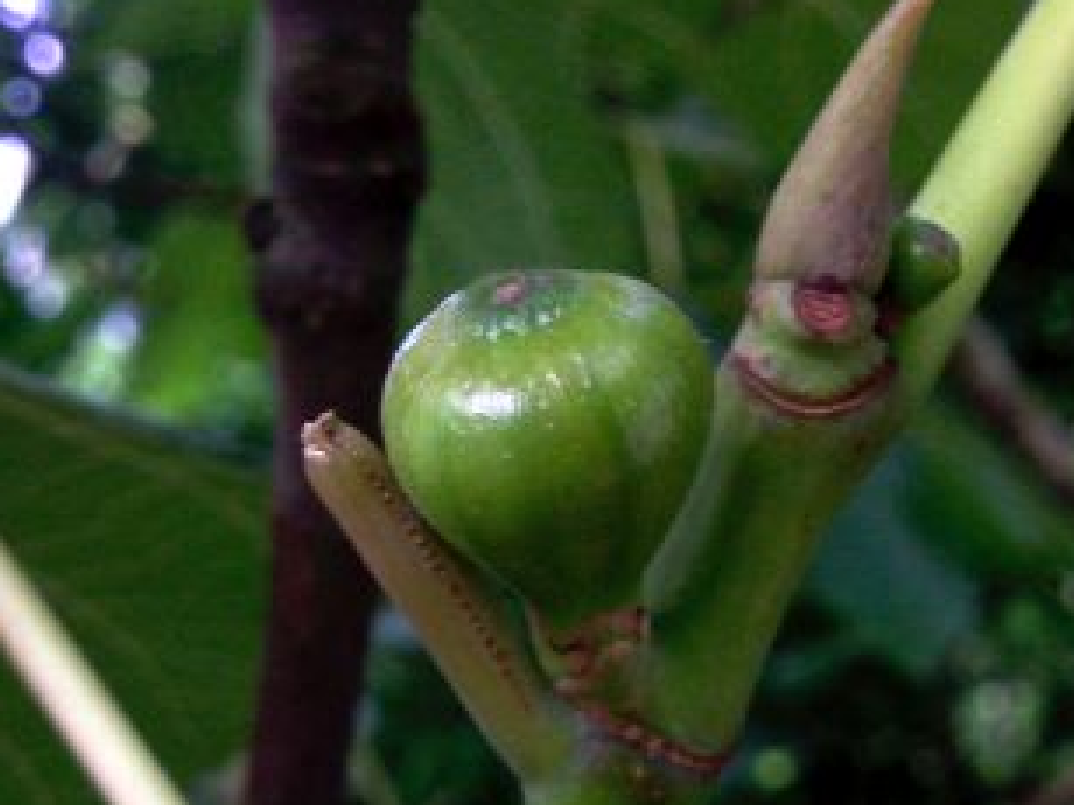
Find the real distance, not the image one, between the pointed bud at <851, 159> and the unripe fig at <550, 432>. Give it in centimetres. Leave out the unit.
2.7
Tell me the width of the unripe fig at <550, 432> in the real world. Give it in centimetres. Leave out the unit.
2.0
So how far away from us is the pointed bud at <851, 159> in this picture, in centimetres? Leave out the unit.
20.5
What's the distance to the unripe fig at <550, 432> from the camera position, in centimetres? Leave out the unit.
19.5
